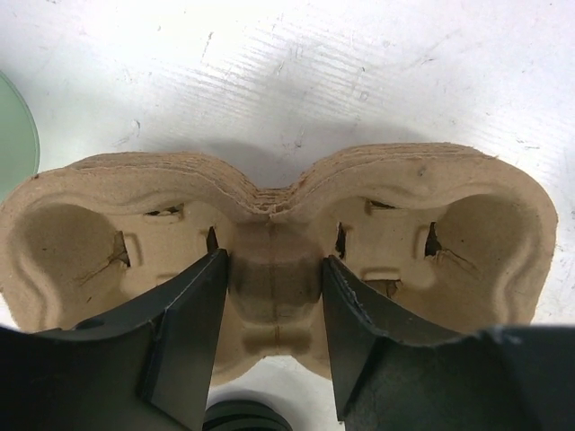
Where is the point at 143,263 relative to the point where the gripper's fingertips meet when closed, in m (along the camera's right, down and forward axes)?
(-0.068, 0.006, 0.032)

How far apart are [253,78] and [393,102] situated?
0.083 meters

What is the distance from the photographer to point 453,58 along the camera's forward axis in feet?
0.651

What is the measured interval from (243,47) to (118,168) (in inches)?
4.28

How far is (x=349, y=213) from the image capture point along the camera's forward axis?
0.547 ft

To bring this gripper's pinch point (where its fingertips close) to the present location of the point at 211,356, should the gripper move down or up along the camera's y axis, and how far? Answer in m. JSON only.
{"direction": "down", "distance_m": 0.030}

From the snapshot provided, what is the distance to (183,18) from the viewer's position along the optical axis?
0.190 m

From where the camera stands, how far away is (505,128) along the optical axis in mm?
213

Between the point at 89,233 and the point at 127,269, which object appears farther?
the point at 127,269

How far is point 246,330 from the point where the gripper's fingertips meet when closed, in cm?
3.7

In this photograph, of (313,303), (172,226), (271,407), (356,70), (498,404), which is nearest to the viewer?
(498,404)

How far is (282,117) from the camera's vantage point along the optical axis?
20.9 cm

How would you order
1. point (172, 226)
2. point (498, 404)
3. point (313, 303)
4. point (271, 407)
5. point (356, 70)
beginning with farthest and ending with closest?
1. point (271, 407)
2. point (356, 70)
3. point (172, 226)
4. point (313, 303)
5. point (498, 404)

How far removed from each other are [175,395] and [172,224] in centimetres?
9.9

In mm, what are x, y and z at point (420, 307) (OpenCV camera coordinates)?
(69, 45, 180)

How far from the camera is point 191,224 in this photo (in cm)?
16.9

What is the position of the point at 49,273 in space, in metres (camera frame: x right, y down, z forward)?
(-0.101, 0.023, 0.149)

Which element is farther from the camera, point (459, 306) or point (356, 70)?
point (356, 70)

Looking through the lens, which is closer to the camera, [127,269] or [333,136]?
[127,269]

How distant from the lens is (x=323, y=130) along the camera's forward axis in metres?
0.212

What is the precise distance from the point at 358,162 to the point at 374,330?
7.8 cm

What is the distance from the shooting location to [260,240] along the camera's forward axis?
5.44 inches

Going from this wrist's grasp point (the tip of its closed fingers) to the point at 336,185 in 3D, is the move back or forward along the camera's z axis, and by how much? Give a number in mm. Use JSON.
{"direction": "back", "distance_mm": 18}

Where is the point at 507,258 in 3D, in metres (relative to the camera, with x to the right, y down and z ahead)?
(0.091, 0.016, 0.144)

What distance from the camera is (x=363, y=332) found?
2.79 inches

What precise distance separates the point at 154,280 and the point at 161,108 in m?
0.100
